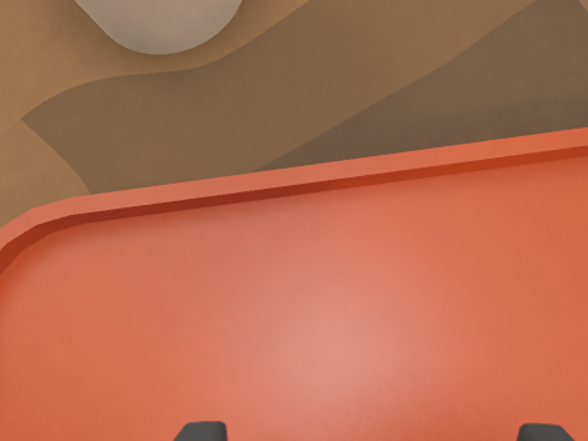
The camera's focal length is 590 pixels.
Could you estimate how far the tray seen at (350, 344) is from the camera?
Answer: 0.171 m.
Next, the distance between the surface at (363, 150) and the tray seen at (350, 344).
Answer: 0.063 m.
How far is the surface at (536, 208) from where the picture was taken?
Answer: 0.176 m.
Checking: how far is the surface at (257, 193) from the surface at (536, 208)?
Answer: 0.085 m.
what depth is the surface at (109, 394) at
Answer: 0.175 m.
What's the straight distance from the surface at (109, 394) over to the surface at (557, 201)?
Answer: 0.146 m.
I'd like the distance from the camera to the surface at (257, 193).
Answer: 0.183 m.
